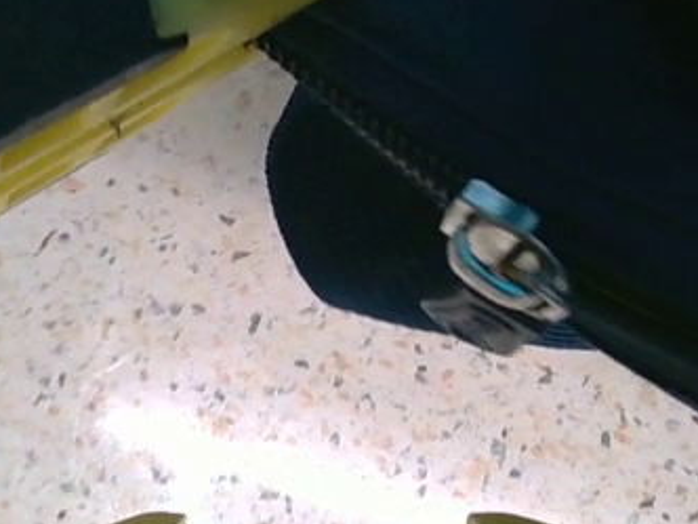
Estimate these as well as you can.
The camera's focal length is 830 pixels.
<question>Could you tell me how far apart pixel x=673, y=327 and pixel x=101, y=7 really are? Measure in centimeters. Round it. Just the number.</question>
<answer>6</answer>
<question>Depth estimate for pixel x=354, y=516, please. Measure in centimeters. Round it. Just the number.</question>
<answer>17</answer>
<question>Depth check: is pixel x=127, y=344 in front of pixel x=101, y=7 from the camera's point of view?</question>
<answer>no</answer>
<question>In terms of distance from the camera, by what margin does pixel x=455, y=468 exceed pixel x=673, y=327? Measure in centimeters. Round it. Just the number.</question>
<answer>9</answer>
